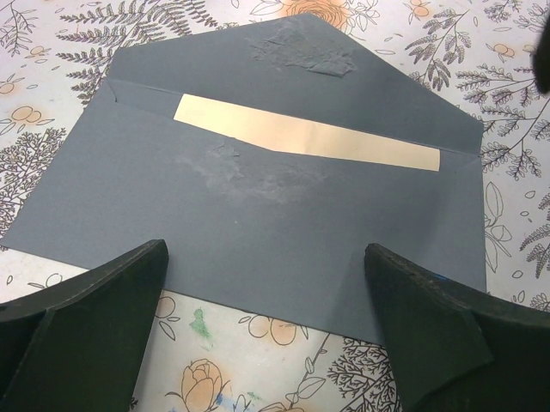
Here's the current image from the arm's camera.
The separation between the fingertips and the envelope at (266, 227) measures 0.5 inches.
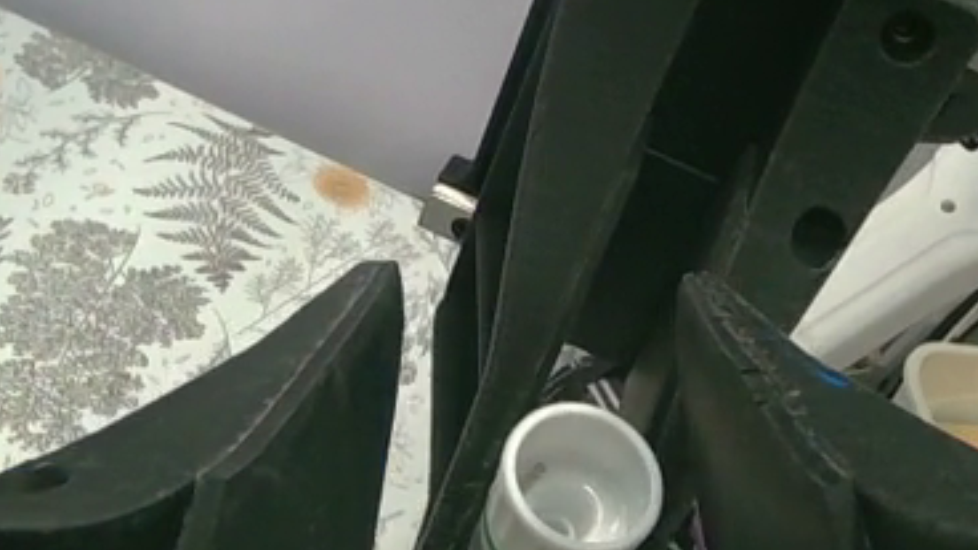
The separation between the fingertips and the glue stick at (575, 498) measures 1.3 inches.
